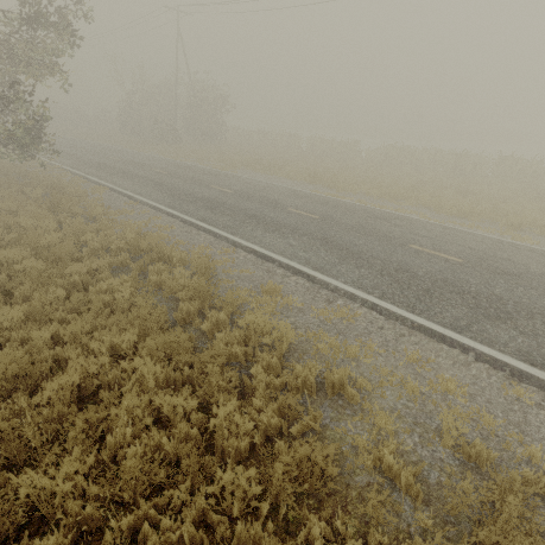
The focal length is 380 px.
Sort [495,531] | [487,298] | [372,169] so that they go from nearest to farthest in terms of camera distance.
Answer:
[495,531] < [487,298] < [372,169]

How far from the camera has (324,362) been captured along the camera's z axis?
6541mm

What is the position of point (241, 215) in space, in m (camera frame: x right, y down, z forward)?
(-1.15, -2.09, 13.57)

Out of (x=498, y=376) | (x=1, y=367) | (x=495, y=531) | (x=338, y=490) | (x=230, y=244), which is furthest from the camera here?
(x=230, y=244)

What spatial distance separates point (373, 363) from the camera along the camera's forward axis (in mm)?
6603

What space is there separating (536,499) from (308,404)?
2.67 m

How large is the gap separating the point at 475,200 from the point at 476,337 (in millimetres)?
13533

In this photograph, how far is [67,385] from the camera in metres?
5.14

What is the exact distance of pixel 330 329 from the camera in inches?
295

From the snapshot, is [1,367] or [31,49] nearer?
[1,367]

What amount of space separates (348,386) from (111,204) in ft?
42.0

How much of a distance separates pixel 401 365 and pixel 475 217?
11613 millimetres

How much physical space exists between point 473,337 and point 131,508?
242 inches

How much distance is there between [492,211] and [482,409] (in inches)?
529

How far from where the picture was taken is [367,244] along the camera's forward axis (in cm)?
1135

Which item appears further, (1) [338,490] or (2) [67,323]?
(2) [67,323]

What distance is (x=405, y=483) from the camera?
4445mm

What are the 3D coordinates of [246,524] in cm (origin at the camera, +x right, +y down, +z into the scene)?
(-29, 267, 424)

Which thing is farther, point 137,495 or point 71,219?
point 71,219

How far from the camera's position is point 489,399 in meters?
6.01

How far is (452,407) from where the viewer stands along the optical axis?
19.0 feet

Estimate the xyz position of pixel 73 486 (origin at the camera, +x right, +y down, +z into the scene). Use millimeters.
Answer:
(-2136, 2263, 4098)

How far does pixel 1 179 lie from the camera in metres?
16.8
